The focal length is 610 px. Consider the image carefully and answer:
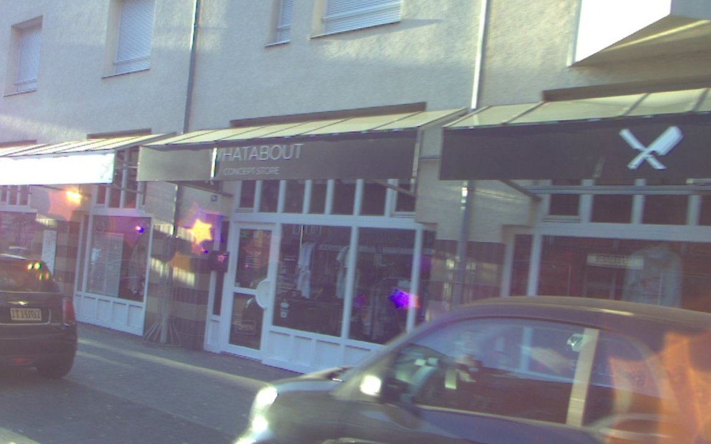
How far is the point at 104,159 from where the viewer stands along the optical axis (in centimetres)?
962

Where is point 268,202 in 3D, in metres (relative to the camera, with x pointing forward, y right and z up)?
(11.30, -1.62, 0.34)

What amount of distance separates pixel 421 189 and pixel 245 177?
2.27m

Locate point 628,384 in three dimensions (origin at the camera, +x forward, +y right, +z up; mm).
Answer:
(2475, 1038, -608)

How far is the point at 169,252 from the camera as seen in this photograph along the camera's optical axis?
33.8ft

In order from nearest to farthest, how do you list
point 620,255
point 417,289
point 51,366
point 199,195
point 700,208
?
1. point 51,366
2. point 700,208
3. point 417,289
4. point 199,195
5. point 620,255

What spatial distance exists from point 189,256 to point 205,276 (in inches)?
18.1

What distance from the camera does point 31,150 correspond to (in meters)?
13.5

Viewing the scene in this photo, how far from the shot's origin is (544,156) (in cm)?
611

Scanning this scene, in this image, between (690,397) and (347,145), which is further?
(347,145)

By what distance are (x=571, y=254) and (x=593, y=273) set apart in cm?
218

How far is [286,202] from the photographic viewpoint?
31.5 ft

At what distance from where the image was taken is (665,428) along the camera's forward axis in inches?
90.2

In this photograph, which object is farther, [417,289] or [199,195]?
[199,195]

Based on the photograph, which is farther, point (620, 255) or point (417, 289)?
point (620, 255)

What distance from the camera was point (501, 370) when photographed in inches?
104

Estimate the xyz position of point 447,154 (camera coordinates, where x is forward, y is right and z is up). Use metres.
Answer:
(6.55, 0.92, 0.65)

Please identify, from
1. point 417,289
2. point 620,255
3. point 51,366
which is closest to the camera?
point 51,366

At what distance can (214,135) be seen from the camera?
10.2 m

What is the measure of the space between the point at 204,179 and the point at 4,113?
28.6 ft

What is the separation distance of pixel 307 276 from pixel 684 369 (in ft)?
23.5

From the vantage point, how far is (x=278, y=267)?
9.48m

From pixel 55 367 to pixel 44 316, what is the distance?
0.56 meters
